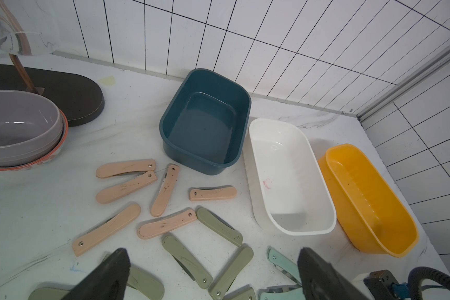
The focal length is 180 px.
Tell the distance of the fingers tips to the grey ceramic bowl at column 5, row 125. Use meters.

0.358

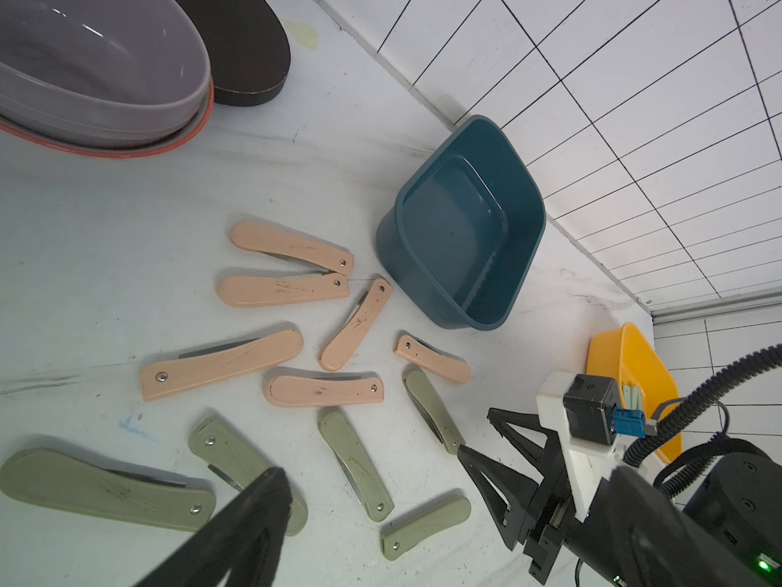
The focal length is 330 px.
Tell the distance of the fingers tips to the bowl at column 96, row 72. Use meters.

0.298

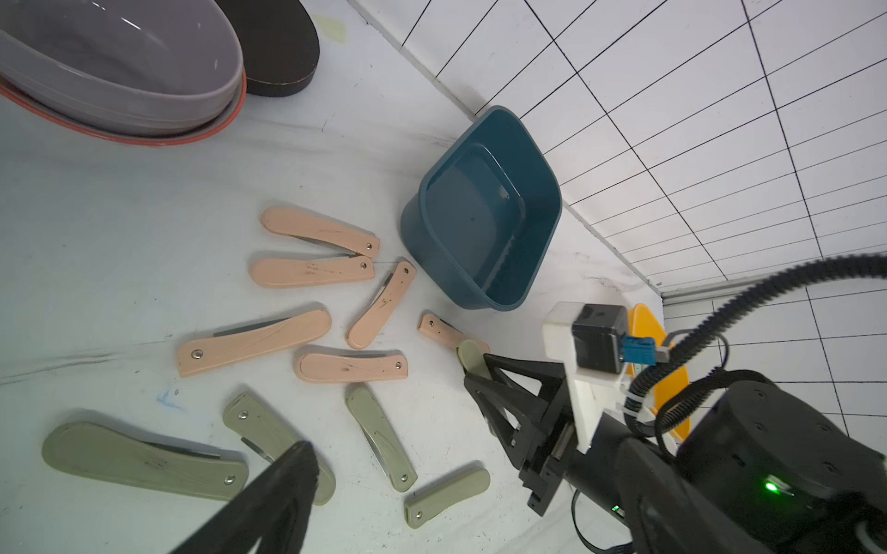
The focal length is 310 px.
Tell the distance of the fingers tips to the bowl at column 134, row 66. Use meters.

0.292

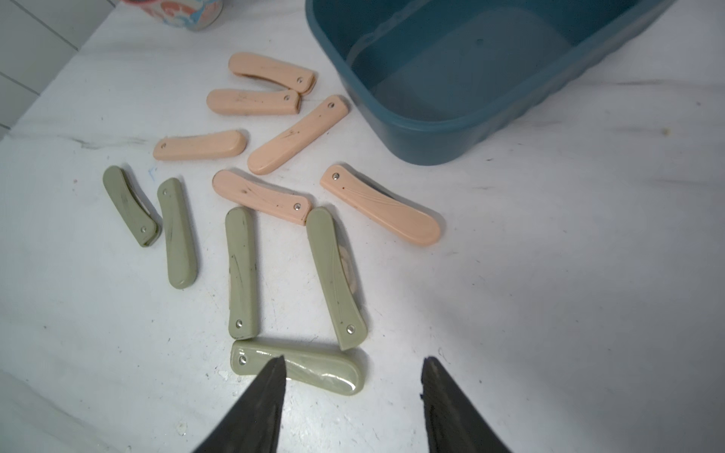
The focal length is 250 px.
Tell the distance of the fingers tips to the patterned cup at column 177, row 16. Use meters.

0.354

